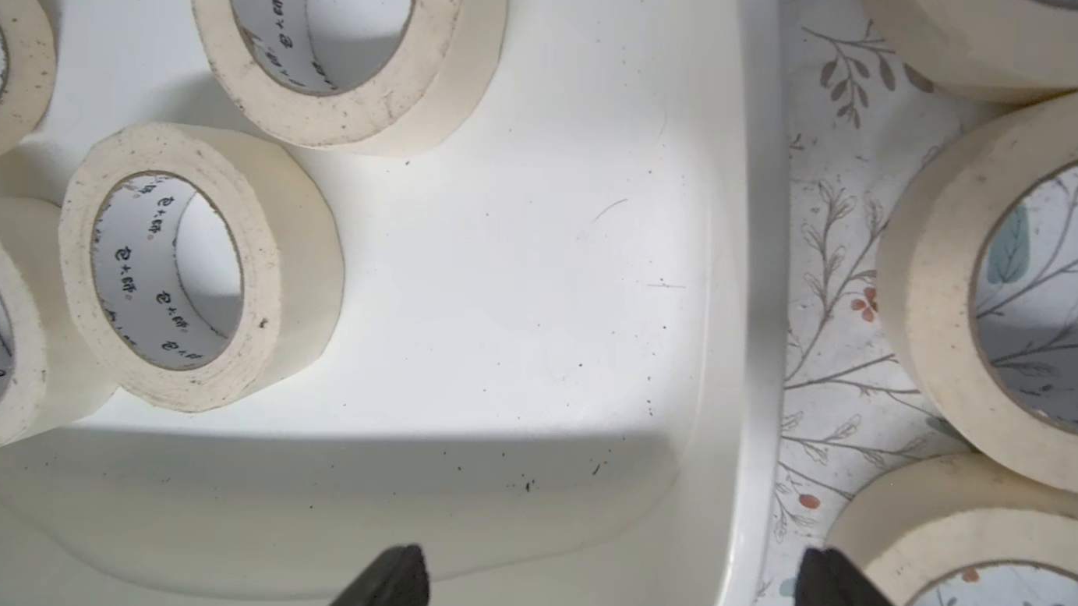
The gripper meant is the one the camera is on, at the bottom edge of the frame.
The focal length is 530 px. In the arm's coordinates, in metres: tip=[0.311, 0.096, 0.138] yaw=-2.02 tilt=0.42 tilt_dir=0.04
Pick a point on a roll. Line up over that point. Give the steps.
Roll: pixel (189, 362)
Where the gripper would land: (683, 380)
Offset right in the image ≈ -0.224 m
Offset up in the image ≈ -0.001 m
Image right, in the arm's axes = (cos(yaw), sin(yaw)) = (cos(-2.02), sin(-2.02)) = (-0.434, -0.901)
Image up, in the arm's axes = (-sin(yaw), cos(yaw)) = (0.901, -0.434)
Move = offset right × image right + offset up × image up = -0.224 × (-0.434, -0.901) + (-0.001) × (0.901, -0.434) = (0.096, 0.202) m
Goal = tip + move = (0.311, 0.096) + (0.096, 0.202) = (0.407, 0.298) m
Length of the move = √(0.096² + 0.202²) = 0.224 m
Lined up before moving (within 0.02 m)? 0.224 ≥ 0.02, so no
